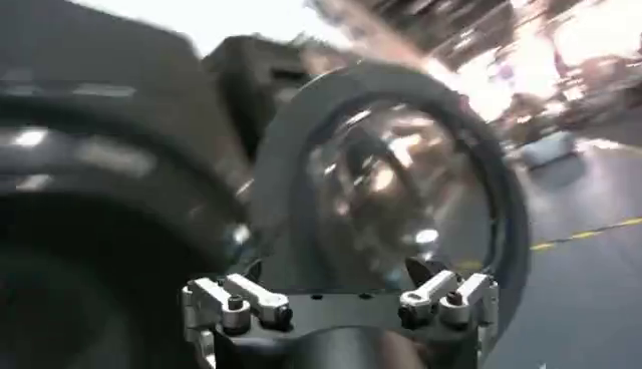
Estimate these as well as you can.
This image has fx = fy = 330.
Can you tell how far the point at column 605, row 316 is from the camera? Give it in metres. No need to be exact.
~0.93 m.
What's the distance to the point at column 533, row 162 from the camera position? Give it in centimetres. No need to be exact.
~395 cm.
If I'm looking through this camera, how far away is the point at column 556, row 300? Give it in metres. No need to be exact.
~1.12 m.
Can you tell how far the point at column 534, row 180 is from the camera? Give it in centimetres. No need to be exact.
~334 cm.
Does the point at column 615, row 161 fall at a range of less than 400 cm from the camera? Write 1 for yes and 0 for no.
1
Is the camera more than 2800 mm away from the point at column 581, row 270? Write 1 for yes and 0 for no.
0
